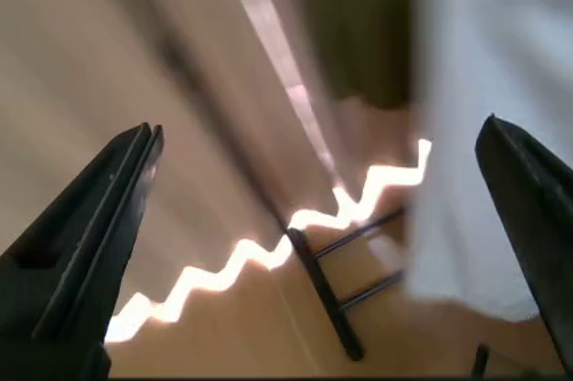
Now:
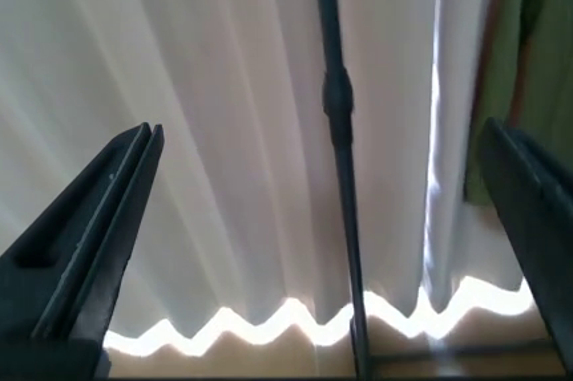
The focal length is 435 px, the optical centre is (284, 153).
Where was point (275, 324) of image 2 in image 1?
[234, 265]
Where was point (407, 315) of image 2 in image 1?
[334, 214]
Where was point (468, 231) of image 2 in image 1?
[351, 123]
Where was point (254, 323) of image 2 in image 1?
[215, 271]
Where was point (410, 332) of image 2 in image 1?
[342, 225]
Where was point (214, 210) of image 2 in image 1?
hidden
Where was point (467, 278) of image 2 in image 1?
[371, 168]
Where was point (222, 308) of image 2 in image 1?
[185, 268]
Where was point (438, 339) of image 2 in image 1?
[364, 220]
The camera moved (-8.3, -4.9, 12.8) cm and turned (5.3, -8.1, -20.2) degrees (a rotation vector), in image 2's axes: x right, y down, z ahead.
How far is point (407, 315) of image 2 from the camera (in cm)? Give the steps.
In image 1: (334, 214)
Lens distortion: small
Corrected for the turn = (334, 214) rotated by (-5.3, 8.1, 20.2) degrees = (365, 282)
Disparity in x = 365 - 407 = -42 px
Pixels from centre = 365 - 284 = 81 px
Depth = (focal length * move right - pixels from centre * move ahead) / disparity = (435 * (-8.3) - 81 * 12.8) / (-42) = (-3610.5 - 1036.8) / (-42) = -4647.3 / (-42) = 110.7 cm
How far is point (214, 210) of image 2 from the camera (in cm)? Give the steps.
In image 1: hidden, so can't triangulate
Depth ~ 85.5 cm
